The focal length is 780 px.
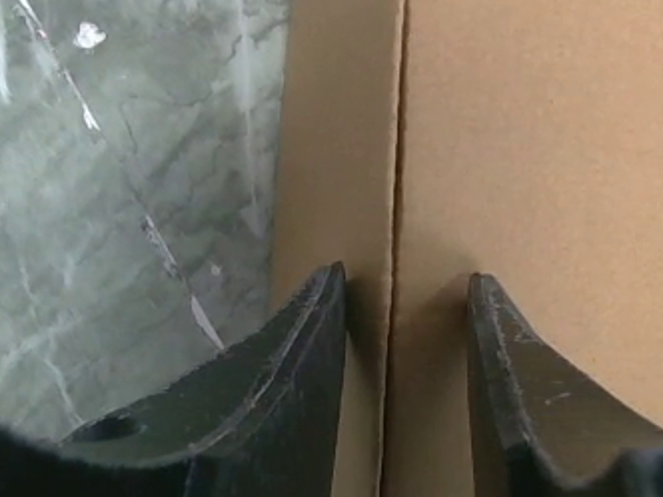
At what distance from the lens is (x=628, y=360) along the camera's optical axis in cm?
15.8

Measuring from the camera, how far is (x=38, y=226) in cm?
18.0

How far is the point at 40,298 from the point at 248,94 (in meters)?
0.067

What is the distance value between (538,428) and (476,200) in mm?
76

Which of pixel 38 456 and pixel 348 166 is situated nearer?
pixel 38 456

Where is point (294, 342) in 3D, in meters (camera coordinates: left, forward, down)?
(0.005, 0.107, 0.012)

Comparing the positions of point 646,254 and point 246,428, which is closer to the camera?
point 246,428

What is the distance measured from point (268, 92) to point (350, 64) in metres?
0.044

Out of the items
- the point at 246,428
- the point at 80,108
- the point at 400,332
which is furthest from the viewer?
the point at 80,108

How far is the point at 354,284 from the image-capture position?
0.495 ft

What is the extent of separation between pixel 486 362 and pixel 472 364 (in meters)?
0.015

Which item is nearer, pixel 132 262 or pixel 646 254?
pixel 646 254

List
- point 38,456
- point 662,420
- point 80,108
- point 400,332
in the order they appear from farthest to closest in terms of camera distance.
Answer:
1. point 80,108
2. point 662,420
3. point 400,332
4. point 38,456

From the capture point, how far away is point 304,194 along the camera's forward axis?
0.589 ft

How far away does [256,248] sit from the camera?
0.200 metres

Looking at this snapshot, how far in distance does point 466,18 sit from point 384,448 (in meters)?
0.081

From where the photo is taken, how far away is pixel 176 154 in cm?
19.1

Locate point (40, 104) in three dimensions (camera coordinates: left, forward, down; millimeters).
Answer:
(63, 180, -32)

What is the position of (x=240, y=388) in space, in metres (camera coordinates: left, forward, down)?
(0.010, 0.092, 0.016)

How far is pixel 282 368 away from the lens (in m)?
0.097

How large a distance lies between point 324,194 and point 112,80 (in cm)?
5.8

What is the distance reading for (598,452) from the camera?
68mm

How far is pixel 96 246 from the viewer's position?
0.607ft
